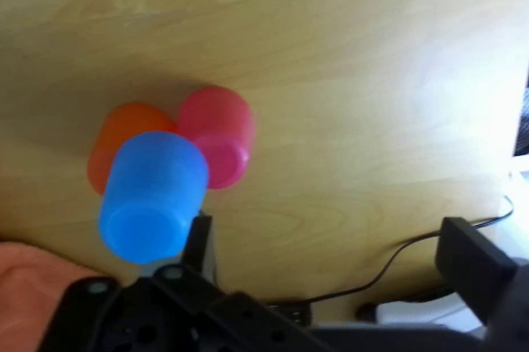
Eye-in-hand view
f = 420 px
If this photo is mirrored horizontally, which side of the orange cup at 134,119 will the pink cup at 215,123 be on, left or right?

left

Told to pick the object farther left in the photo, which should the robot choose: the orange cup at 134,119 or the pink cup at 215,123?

the orange cup

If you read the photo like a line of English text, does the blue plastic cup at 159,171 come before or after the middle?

before

